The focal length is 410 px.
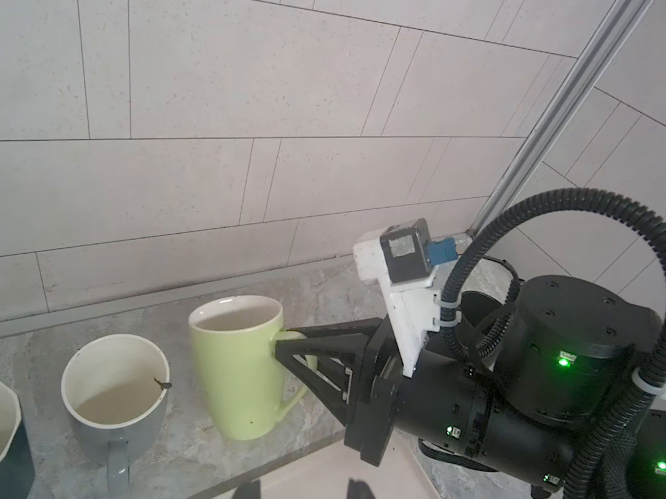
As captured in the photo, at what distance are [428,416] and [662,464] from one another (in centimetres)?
12.2

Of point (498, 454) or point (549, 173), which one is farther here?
point (549, 173)

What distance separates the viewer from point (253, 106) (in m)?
0.454

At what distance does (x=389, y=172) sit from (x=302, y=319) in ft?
0.848

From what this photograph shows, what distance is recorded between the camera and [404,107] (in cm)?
58.0

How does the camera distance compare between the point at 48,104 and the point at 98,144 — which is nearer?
the point at 48,104

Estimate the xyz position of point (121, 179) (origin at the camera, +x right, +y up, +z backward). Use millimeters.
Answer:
(-227, 69, -420)

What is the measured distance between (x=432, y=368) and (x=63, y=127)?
1.224ft

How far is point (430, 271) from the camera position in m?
0.264

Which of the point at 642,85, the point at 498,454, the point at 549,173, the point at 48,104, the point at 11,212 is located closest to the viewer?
the point at 498,454

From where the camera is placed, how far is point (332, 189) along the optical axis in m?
0.607

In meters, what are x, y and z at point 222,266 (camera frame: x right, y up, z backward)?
(-0.165, -0.025, -0.581)

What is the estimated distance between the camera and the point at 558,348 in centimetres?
21.0

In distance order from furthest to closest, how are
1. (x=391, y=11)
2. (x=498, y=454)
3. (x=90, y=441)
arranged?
(x=391, y=11) → (x=90, y=441) → (x=498, y=454)

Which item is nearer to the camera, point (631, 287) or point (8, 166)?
point (8, 166)

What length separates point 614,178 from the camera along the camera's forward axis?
2.367ft

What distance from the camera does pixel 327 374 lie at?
0.329 metres

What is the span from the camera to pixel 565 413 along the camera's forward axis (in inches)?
8.98

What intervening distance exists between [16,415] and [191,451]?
6.67 inches

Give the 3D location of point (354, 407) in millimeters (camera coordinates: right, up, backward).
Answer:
(14, -104, -284)

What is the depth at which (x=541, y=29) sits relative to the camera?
62.6cm

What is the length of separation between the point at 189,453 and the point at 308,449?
124 millimetres

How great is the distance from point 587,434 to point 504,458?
5.1 cm
